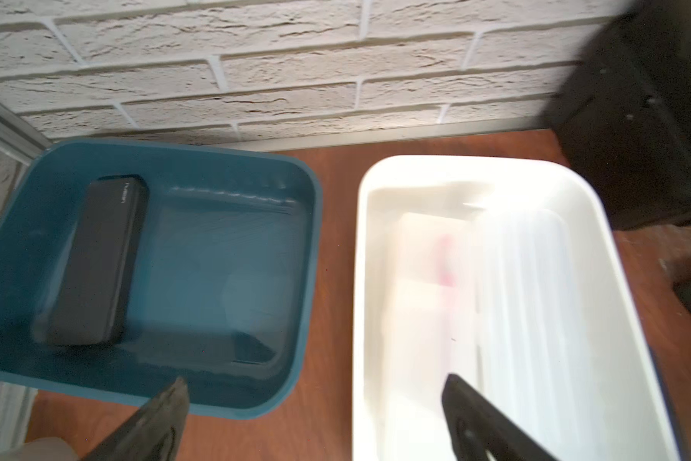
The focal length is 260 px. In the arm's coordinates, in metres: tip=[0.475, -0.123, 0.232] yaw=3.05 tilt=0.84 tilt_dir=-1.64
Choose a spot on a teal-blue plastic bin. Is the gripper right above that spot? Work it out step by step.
Teal-blue plastic bin: at (234, 247)
Spot straight below the gripper: (324, 357)
Gap right in the image ≈ -0.115 m
Gap up in the image ≈ 0.123 m
Image right, in the arm's axes = (cos(yaw), sin(yaw)) = (cos(3.05), sin(3.05)) = (-0.996, 0.091)
Image up, in the arm's axes = (-sin(yaw), cos(yaw)) = (-0.091, -0.996)
Move = gap right · image right + gap up · image up = -0.115 · (-0.996, 0.091) + 0.123 · (-0.091, -0.996) = (0.103, -0.133) m
Goal = tip + move = (0.475, -0.123) + (0.103, -0.133) = (0.578, -0.256) m
Length of the move = √(0.103² + (-0.133)²) = 0.168 m
Lined up (within 0.02 m)? 0.168 ≥ 0.02, so no
